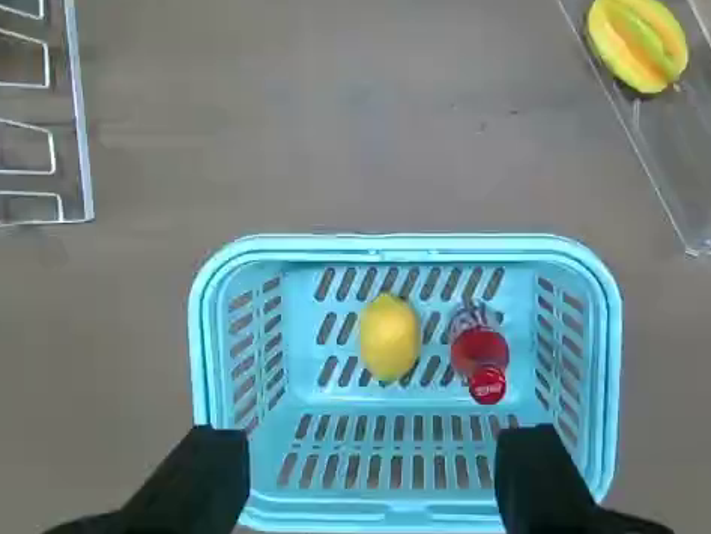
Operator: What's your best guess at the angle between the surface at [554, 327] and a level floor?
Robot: approx. 84°
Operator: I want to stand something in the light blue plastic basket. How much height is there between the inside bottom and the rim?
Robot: approx. 18.0 centimeters
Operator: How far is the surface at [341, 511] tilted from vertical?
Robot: approx. 25°
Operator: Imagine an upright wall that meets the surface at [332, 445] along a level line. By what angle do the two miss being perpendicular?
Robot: approx. 85°
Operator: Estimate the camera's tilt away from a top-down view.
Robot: approx. 11°
